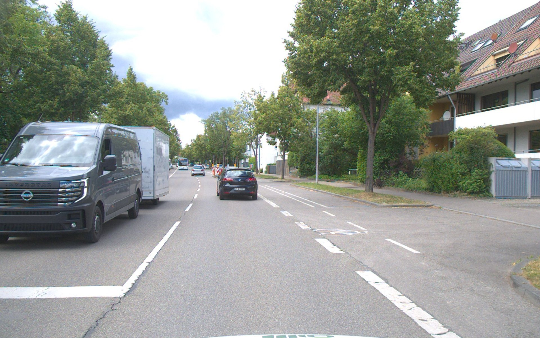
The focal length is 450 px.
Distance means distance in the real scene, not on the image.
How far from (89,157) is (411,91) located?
1334 cm

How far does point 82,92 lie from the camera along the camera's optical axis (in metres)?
29.3

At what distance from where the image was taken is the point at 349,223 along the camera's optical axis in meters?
12.5

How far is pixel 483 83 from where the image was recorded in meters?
29.6

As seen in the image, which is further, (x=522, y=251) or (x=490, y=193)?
(x=490, y=193)

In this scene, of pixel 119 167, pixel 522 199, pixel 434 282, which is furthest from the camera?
pixel 522 199

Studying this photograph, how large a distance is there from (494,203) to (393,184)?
396 inches

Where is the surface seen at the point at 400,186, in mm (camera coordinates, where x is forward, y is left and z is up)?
(26354, -7299, -1112)

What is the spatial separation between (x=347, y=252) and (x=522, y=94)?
26152 mm

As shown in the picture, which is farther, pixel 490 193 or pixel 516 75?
pixel 516 75

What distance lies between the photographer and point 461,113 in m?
33.8

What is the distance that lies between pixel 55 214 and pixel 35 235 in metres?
0.64

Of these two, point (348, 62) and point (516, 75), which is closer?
point (348, 62)

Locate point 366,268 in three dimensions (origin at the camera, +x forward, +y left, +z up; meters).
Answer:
(6.91, -1.39, -1.48)

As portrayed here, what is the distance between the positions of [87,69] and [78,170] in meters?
26.2

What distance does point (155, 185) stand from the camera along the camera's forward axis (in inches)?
639

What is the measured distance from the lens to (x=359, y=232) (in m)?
10.9

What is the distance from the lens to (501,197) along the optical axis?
63.1 feet

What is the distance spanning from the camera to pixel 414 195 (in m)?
21.9

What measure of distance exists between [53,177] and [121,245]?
1.78m

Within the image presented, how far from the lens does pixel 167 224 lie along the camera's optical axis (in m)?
12.3

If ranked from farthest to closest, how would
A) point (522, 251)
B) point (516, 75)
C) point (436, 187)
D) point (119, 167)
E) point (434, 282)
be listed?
point (516, 75) > point (436, 187) > point (119, 167) > point (522, 251) > point (434, 282)

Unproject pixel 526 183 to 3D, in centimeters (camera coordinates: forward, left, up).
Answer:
(1940, -1075, -71)
